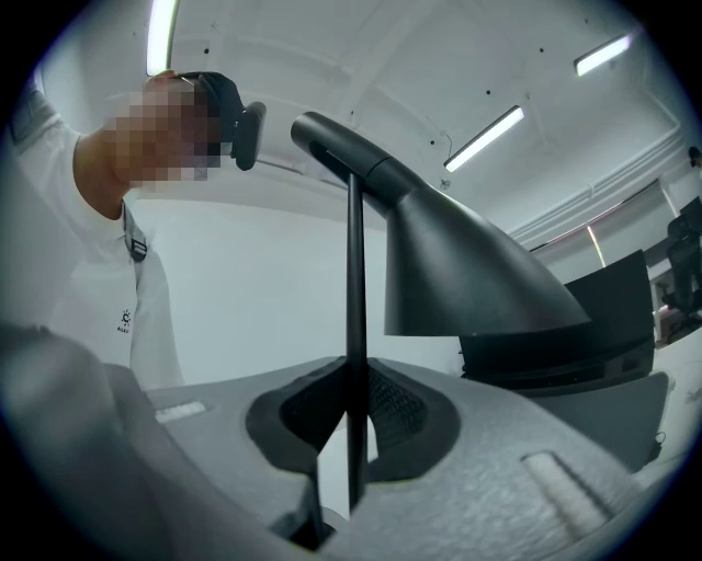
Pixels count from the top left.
> From this vantage point, how far off is the spot at <267, 348> in centimetres?
roughly 114 cm
> the depth at the spot at <331, 222> in centimetres?
roughly 194 cm
> Report the depth value at the spot at <445, 175>. Use centimetres.
roughly 228 cm
> What's the camera's distance to the spot at <221, 296> in centimetres?
roughly 110 cm
> Depth-wise, which is further back, the spot at <333, 191> or the spot at <260, 219>?
the spot at <333, 191>
> Compute the depth of the spot at <240, 354> in camera coordinates. Use centimetres.
roughly 104 cm
> Straight-line distance, the spot at <445, 175> to the spot at <333, 191> in centimetres?
roughly 186 cm
